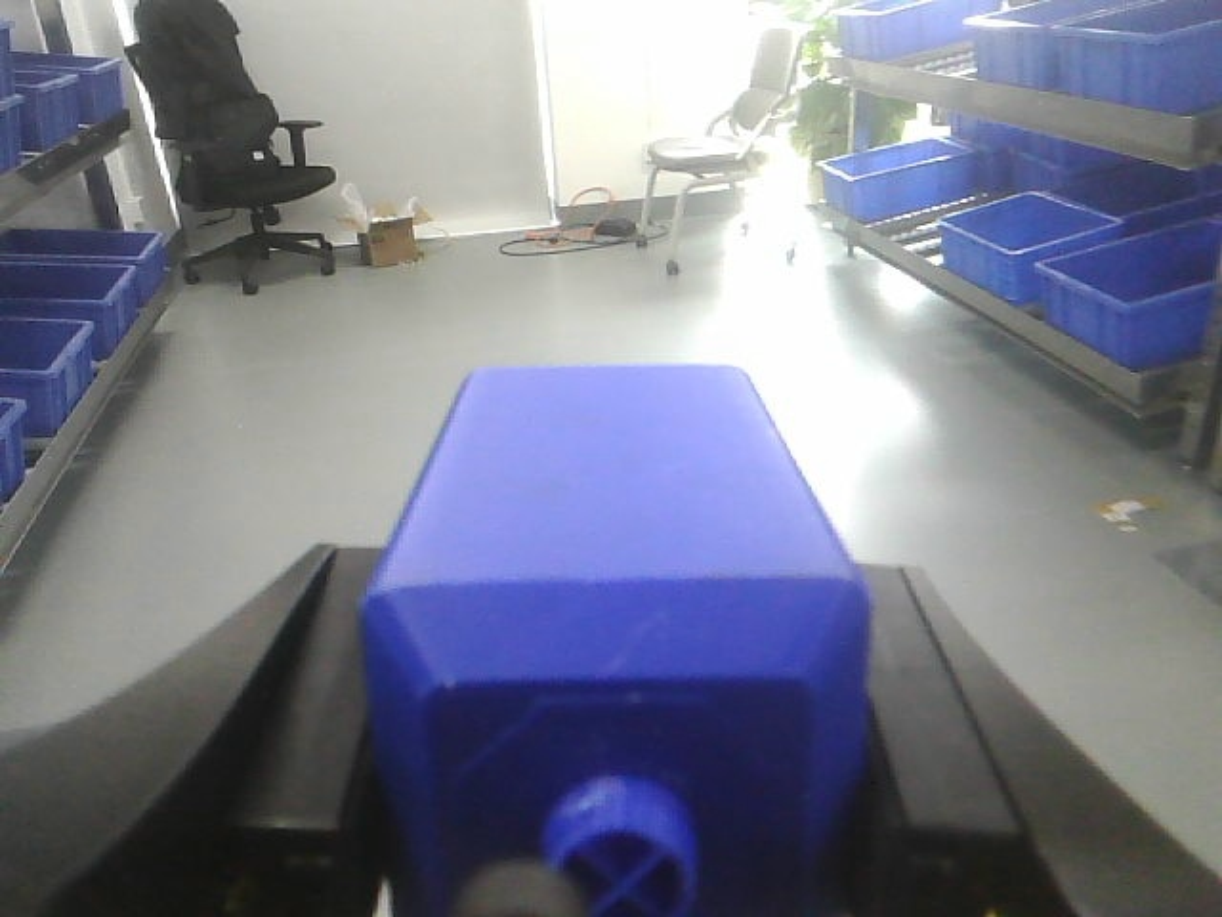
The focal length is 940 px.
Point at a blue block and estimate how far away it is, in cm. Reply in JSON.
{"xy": [611, 556], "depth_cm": 8.0}
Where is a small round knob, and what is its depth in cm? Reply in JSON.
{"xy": [623, 847], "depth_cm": 7.0}
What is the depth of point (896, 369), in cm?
268.6
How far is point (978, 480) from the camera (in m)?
2.114
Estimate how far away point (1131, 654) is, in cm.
158.8
